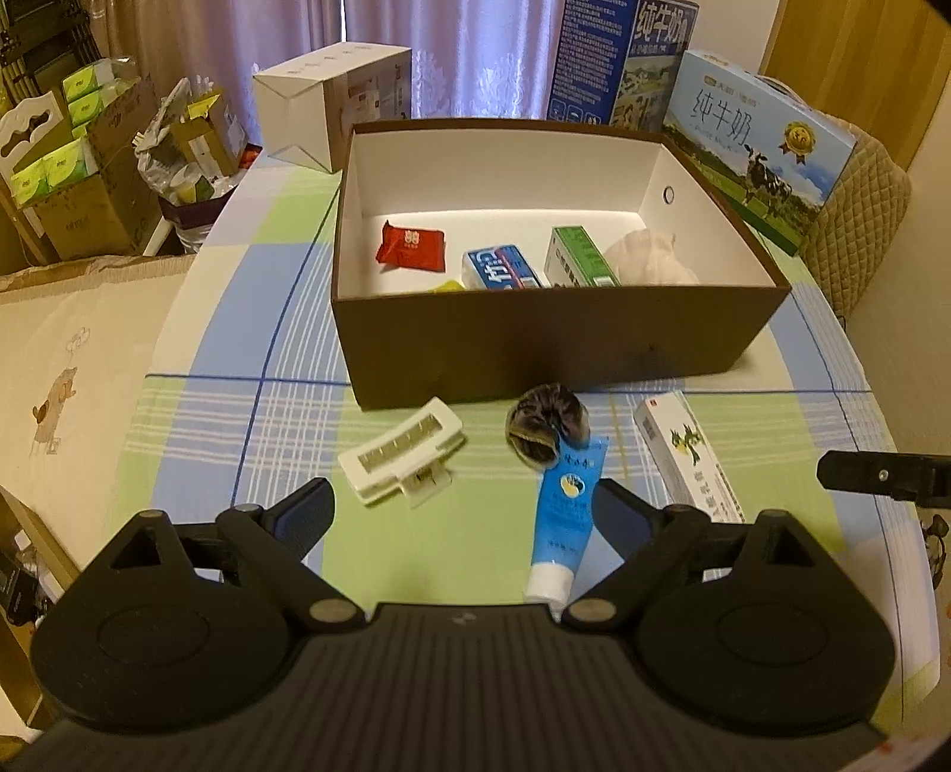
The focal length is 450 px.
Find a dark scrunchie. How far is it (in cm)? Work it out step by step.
Pixel: (544, 425)
Edge pixels: (510, 445), (581, 404)
Apparent size = sqrt((581 - 510)^2 + (445 - 404)^2) = 82 px
Actual size ≈ 5.9 cm
Distance from the camera = focal length * actual size / apparent size = 450 * 5.9 / 82 = 32.4 cm
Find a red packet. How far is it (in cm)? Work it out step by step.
Pixel: (411, 243)
Edge pixels: (382, 243), (444, 254)
Apparent size = sqrt((444 - 382)^2 + (254 - 243)^2) = 63 px
Actual size ≈ 6.1 cm
Distance from the camera = focal length * actual size / apparent size = 450 * 6.1 / 63 = 43.6 cm
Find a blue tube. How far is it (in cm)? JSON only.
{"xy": [567, 510], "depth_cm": 28.8}
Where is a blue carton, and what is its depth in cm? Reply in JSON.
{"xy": [503, 267], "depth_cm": 38.1}
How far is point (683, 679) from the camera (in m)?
0.04
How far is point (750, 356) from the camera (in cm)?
39.3
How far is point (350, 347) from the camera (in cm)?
27.0
